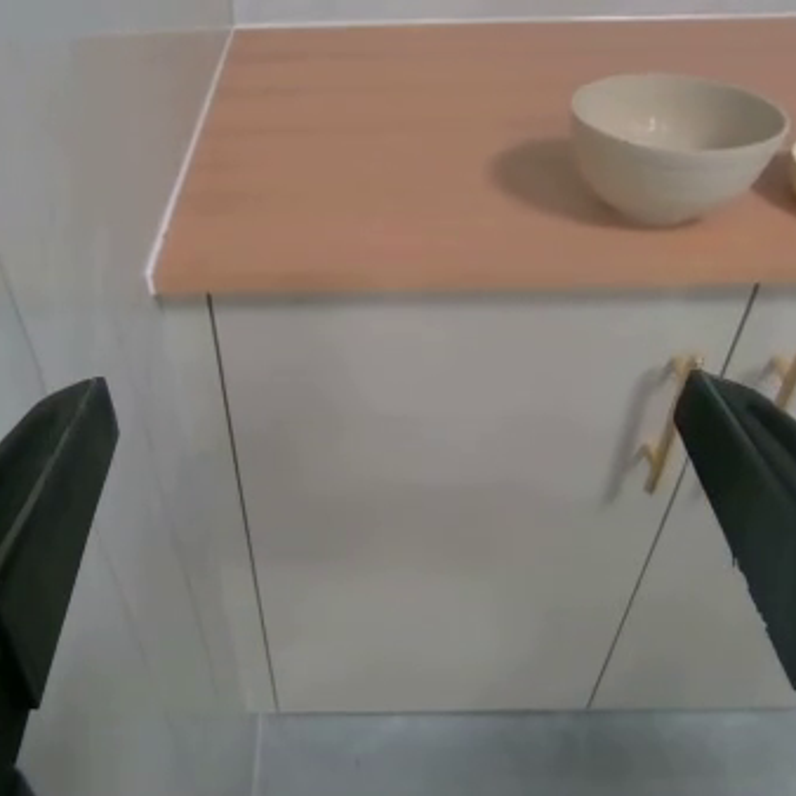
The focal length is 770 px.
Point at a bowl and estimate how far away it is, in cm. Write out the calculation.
Position in the image: (667, 166)
Endpoints: (575, 149), (778, 149)
Size in the image = 778 - 575 = 203 px
Physical size: about 12.2 cm
Depth = focal length * physical size / size in the image = 770 * 12.2 / 203 = 46.3 cm
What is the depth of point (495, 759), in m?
0.987
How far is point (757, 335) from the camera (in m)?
0.546
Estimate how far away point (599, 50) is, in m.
0.800
